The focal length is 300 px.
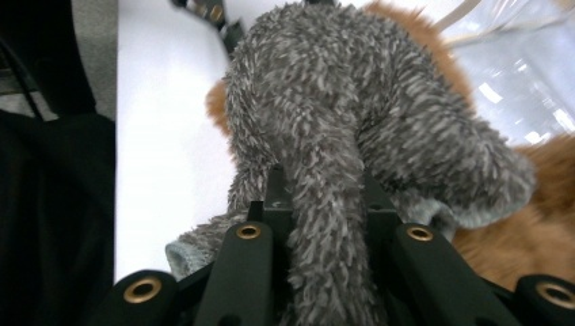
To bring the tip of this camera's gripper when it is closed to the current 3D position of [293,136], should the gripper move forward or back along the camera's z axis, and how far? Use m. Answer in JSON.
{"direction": "back", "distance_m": 0.027}

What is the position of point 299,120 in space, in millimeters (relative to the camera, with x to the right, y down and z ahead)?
(3, -12, 86)

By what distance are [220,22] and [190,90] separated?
0.110 metres

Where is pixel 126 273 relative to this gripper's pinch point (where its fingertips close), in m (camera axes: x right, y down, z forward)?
(-0.108, 0.062, 0.068)

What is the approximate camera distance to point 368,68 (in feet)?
0.312

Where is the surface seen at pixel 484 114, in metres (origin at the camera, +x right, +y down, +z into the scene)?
(0.174, -0.042, 0.258)

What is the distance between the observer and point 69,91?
0.427 metres

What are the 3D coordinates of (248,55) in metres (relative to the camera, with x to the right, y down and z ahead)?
(-0.014, -0.039, 0.107)

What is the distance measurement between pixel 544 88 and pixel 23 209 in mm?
464

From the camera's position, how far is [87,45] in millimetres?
1189

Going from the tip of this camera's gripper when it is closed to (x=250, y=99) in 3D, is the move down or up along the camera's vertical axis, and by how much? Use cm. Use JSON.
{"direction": "up", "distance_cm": 2.8}

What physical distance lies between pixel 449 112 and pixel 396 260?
0.055m

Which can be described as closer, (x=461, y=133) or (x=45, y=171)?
(x=461, y=133)

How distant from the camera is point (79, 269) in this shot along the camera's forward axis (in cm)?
24.0

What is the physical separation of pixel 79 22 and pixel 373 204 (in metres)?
1.605

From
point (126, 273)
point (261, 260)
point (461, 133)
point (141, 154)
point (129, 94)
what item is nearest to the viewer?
point (261, 260)

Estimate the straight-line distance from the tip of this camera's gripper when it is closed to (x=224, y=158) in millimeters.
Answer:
126

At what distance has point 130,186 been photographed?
0.207 metres

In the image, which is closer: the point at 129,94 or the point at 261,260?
the point at 261,260

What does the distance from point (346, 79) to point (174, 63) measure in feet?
0.729

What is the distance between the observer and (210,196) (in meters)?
0.209

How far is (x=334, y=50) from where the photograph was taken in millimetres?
94

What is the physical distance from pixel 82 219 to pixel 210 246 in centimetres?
24.3

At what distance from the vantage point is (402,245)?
6.6 cm

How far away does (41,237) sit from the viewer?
22.9 cm

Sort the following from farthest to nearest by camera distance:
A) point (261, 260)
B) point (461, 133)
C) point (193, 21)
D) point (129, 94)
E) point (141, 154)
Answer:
point (193, 21)
point (129, 94)
point (141, 154)
point (461, 133)
point (261, 260)

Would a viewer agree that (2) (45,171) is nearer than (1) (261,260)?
No
